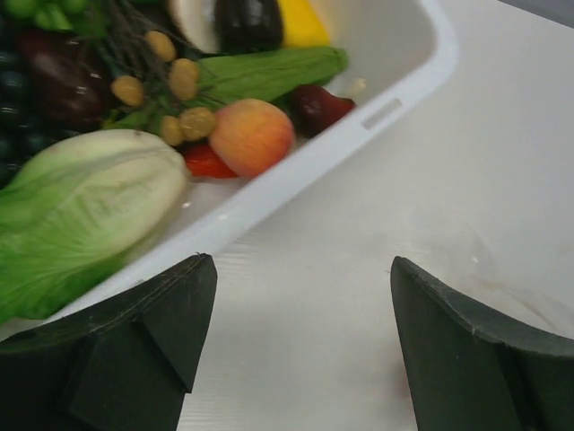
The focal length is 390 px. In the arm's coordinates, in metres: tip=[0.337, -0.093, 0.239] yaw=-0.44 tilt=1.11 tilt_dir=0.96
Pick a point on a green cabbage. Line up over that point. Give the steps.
Green cabbage: at (24, 250)
Where the gripper would land: (229, 282)
Gap right in the picture ≈ -0.137 m
Gap up in the picture ≈ 0.013 m
Picture right, in the arm's axes = (cos(yaw), sin(yaw)) = (cos(-0.44), sin(-0.44)) = (0.905, -0.426)
Picture up, in the arm's axes = (-sin(yaw), cos(yaw)) = (0.426, 0.905)
Move = gap right × picture right + gap up × picture up = -0.137 × (0.905, -0.426) + 0.013 × (0.426, 0.905) = (-0.118, 0.070) m
Target = tip + move = (0.337, -0.093) + (-0.118, 0.070) = (0.219, -0.023) m
Length of the move = √((-0.118)² + 0.070²) = 0.137 m
Lined up to begin with (within 0.02 m)? 0.137 ≥ 0.02, so no
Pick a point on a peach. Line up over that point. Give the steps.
Peach: at (251, 139)
Where the gripper would land: (229, 282)
Gap right in the picture ≈ -0.001 m
Gap up in the picture ≈ 0.101 m
Picture right, in the arm's axes = (cos(yaw), sin(yaw)) = (cos(-0.44), sin(-0.44)) = (0.905, -0.426)
Picture up, in the arm's axes = (-sin(yaw), cos(yaw)) = (0.426, 0.905)
Move = gap right × picture right + gap up × picture up = -0.001 × (0.905, -0.426) + 0.101 × (0.426, 0.905) = (0.042, 0.092) m
Target = tip + move = (0.337, -0.093) + (0.042, 0.092) = (0.379, -0.001) m
Length of the move = √(0.042² + 0.092²) = 0.101 m
Lined up to begin with (within 0.02 m)? 0.101 ≥ 0.02, so no
